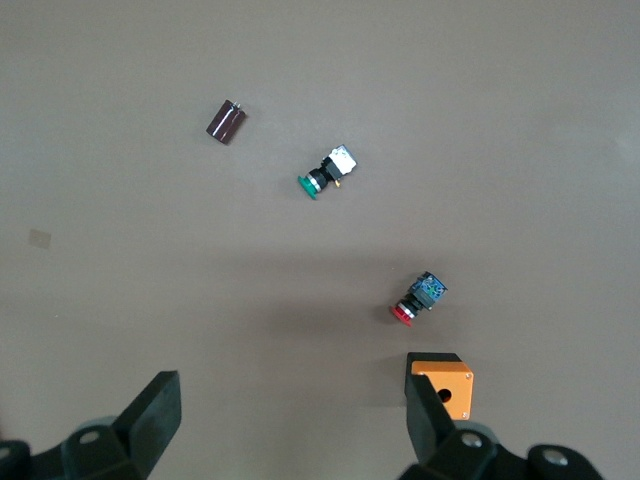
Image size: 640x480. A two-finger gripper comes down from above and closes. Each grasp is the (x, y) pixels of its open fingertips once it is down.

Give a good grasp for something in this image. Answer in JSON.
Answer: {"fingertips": [[397, 320], [434, 271]]}

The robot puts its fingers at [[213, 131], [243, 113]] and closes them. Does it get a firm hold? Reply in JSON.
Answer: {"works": false, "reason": "too_narrow"}

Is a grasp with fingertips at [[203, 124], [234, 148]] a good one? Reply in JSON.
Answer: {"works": true}

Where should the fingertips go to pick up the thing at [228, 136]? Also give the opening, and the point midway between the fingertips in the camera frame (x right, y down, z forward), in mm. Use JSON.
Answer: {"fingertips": [[212, 112], [243, 134]], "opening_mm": 51, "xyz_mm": [-129, -161, 526]}

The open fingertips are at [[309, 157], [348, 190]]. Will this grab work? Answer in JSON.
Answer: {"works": true}

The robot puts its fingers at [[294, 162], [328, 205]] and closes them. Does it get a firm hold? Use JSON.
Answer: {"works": true}

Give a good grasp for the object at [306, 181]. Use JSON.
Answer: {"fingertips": [[315, 157], [342, 191]]}

